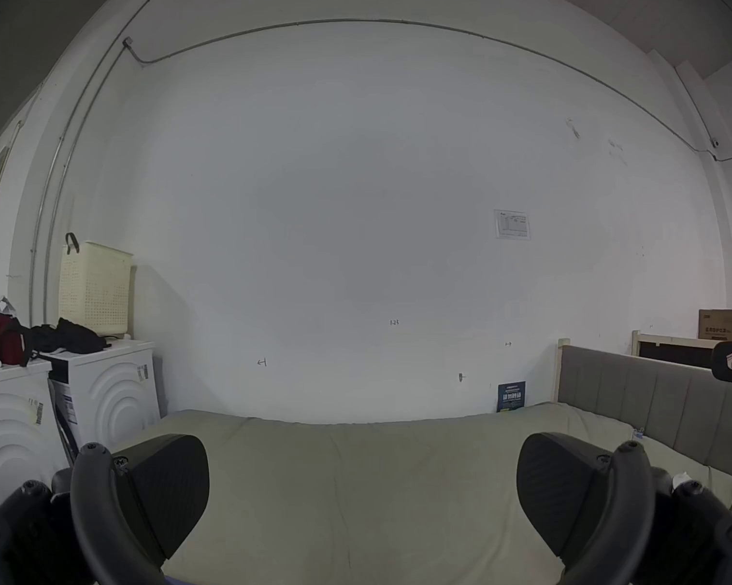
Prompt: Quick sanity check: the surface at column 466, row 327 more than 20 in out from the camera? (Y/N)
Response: Y

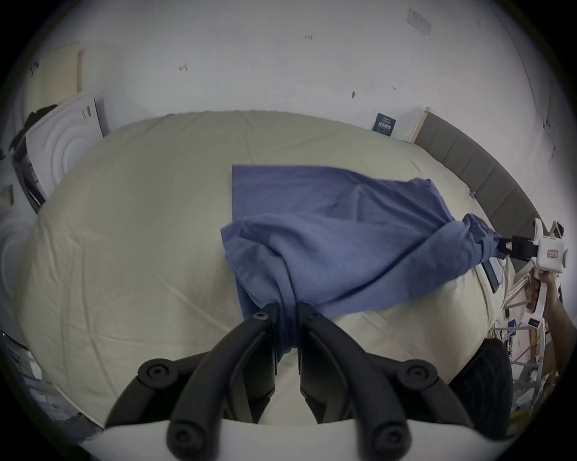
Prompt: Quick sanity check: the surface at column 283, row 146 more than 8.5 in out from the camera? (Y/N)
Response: Y

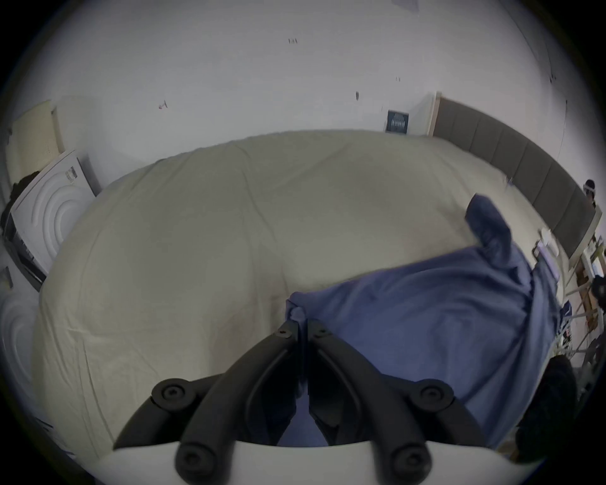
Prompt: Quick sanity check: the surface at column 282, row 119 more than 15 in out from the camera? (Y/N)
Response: Y

